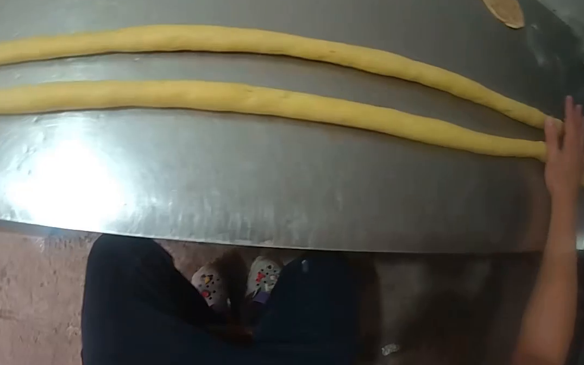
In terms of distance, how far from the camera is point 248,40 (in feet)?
1.102

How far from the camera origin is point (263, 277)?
1.008 meters

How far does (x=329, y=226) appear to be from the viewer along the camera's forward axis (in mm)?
335

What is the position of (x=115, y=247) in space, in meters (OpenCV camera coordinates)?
(-0.298, 0.111, 0.504)

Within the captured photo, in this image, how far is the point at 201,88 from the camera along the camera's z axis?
30.5 centimetres

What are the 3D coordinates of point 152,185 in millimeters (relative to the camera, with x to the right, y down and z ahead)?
(-133, 2, 300)

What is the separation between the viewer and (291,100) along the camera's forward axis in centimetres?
32.8

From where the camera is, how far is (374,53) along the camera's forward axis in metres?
0.370

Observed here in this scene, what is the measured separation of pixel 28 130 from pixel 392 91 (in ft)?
1.395

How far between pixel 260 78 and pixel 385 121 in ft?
0.474

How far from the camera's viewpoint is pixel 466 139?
38.4 cm

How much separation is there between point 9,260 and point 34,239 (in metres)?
0.138

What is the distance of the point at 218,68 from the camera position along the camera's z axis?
1.123 ft

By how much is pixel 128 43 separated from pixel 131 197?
0.545ft

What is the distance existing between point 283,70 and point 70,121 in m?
0.239

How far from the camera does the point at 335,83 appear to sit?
376 mm

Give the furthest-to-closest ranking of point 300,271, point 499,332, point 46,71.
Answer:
point 499,332
point 300,271
point 46,71

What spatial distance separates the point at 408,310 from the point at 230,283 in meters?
0.735

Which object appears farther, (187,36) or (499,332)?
(499,332)

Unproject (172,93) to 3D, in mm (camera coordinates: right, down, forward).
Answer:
(-112, -87, 298)

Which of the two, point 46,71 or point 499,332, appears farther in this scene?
point 499,332

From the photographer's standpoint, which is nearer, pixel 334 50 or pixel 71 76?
pixel 71 76

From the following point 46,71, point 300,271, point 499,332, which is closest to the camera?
point 46,71
